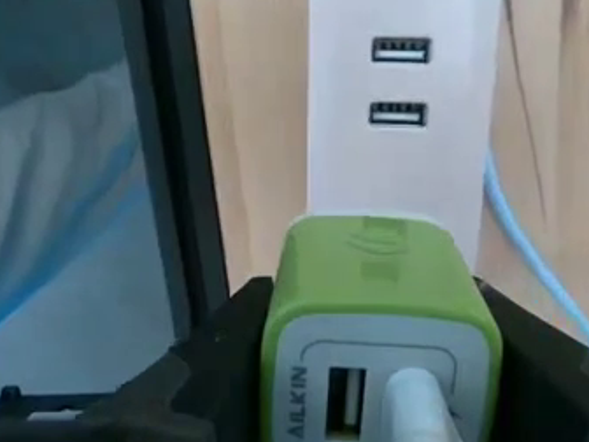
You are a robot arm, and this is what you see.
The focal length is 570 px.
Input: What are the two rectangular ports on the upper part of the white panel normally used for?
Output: They are normally used for connecting USB cables to charge or power devices.
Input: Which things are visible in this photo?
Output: The photo shows a green and white USB charger with a white plug in it, a white panel with USB ports, a light blue cable, a black-framed glossy surface, dark gripper fingers and a wooden surface.
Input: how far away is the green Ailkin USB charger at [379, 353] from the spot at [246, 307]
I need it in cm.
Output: 2.4 centimetres.
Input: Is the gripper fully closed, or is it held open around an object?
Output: Held open around an object.
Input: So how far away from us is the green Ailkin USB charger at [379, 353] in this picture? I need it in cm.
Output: 7.4 centimetres.
